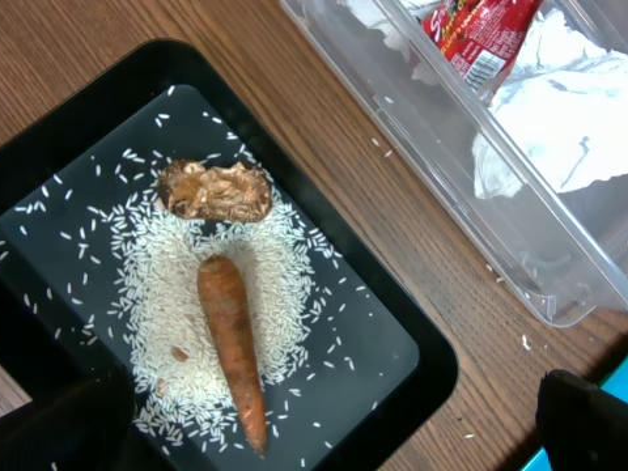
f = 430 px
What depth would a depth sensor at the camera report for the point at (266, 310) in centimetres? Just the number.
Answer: 27.1
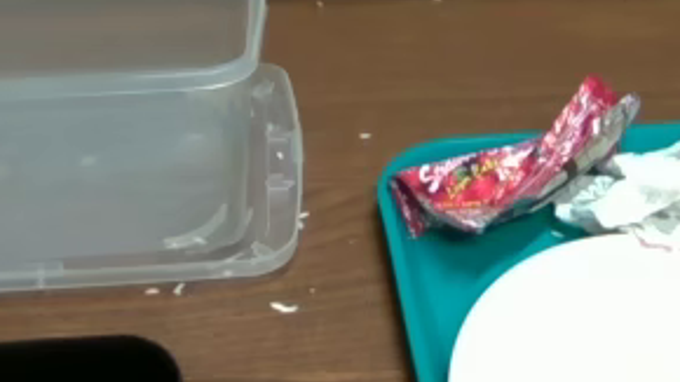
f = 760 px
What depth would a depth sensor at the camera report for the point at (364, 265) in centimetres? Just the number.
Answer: 35.8
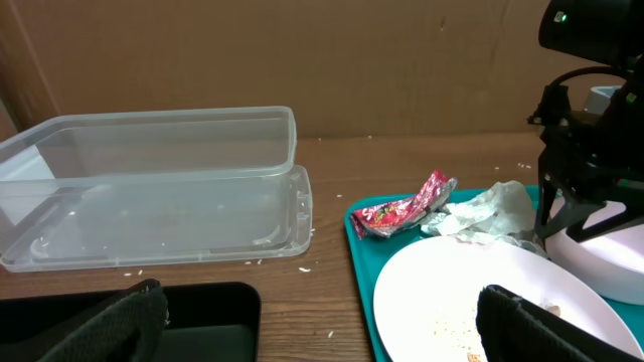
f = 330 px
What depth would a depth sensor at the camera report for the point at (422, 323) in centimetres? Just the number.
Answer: 26.5
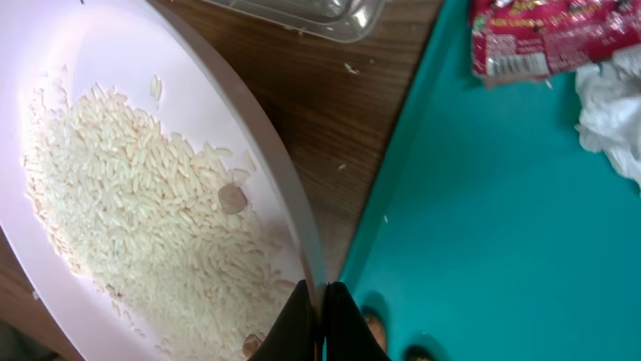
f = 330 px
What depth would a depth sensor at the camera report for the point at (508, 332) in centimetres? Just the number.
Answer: 26.0
